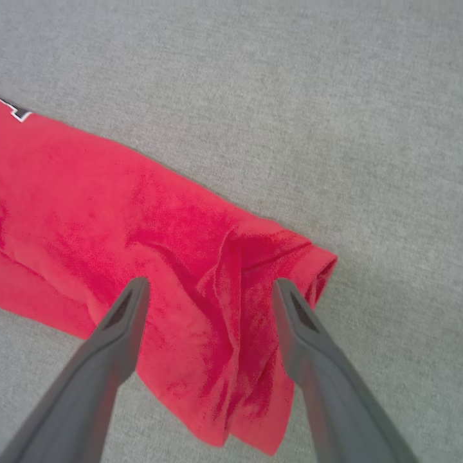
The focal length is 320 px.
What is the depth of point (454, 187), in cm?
17.4
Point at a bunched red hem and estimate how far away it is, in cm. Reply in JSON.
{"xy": [246, 257], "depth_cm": 17.2}
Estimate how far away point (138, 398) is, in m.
0.19
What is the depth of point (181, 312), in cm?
16.7
